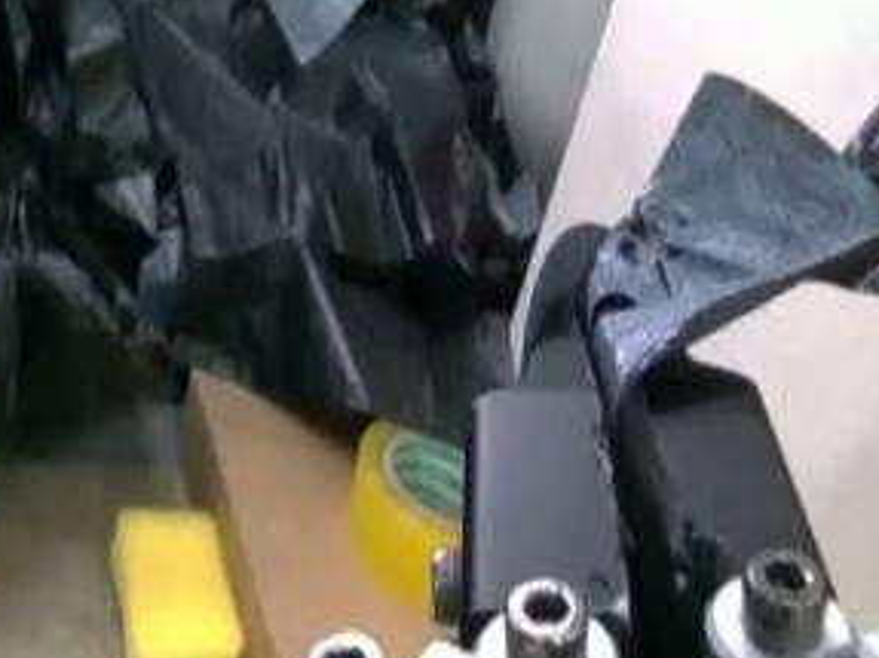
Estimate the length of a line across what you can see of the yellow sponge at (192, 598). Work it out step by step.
Physical size ≈ 7.4 cm
Edges: (119, 608), (234, 593)
Size in the image = √((234 − 119)² + (608 − 593)²) = 116 px
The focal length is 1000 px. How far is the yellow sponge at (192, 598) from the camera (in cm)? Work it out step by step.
Distance from the camera = focal length × physical size / size in the image = 1000 × 7.4 / 116 = 63.8 cm
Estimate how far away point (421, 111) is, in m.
0.954
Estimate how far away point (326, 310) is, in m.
0.792
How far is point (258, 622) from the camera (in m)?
0.638
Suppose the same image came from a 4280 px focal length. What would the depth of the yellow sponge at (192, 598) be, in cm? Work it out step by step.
Distance from the camera = focal length × physical size / size in the image = 4280 × 7.4 / 116 = 273.0 cm
